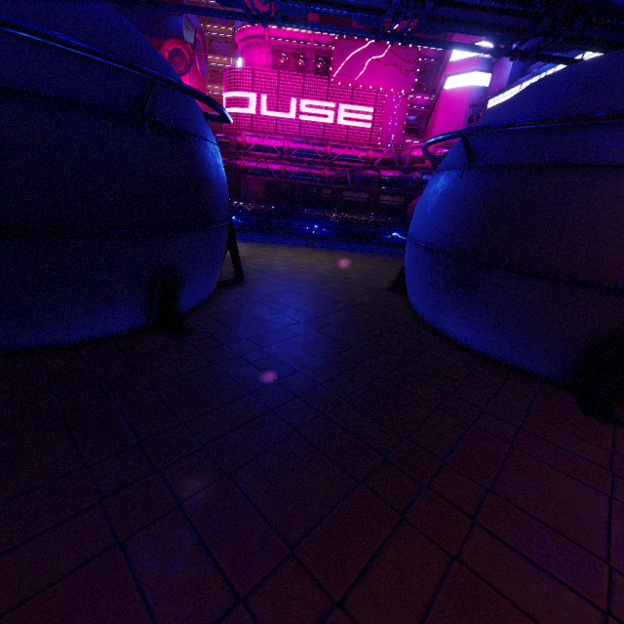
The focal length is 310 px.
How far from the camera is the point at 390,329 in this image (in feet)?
21.5

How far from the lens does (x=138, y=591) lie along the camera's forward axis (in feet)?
6.57

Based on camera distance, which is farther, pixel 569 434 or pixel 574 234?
pixel 574 234

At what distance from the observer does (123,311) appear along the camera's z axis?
193 inches

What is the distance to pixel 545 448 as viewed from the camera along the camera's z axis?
3623 mm

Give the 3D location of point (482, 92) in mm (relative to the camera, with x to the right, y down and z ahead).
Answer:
(17706, -22880, 32469)

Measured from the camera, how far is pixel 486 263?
5.18 metres

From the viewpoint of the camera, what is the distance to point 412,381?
4703 mm

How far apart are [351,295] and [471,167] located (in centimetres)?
401

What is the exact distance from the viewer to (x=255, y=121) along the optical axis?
1451 inches

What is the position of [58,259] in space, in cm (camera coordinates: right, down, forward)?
(-324, -67, 398)

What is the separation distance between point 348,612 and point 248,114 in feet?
143

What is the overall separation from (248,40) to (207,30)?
32377 mm

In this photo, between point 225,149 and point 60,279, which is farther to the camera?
point 225,149

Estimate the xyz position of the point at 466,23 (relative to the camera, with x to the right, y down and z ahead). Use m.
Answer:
(5.72, -10.66, 11.55)

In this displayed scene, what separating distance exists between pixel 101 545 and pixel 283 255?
36.7 ft

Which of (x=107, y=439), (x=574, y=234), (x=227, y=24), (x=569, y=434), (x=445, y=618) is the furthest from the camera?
(x=227, y=24)

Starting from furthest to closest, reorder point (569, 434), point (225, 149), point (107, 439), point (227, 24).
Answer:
point (227, 24)
point (225, 149)
point (569, 434)
point (107, 439)

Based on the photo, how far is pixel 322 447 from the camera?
3307 millimetres

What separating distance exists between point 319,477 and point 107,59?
5.18 meters

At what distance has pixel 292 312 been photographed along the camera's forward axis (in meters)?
6.88

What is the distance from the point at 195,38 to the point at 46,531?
54018mm

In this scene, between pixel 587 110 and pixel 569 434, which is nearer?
pixel 569 434
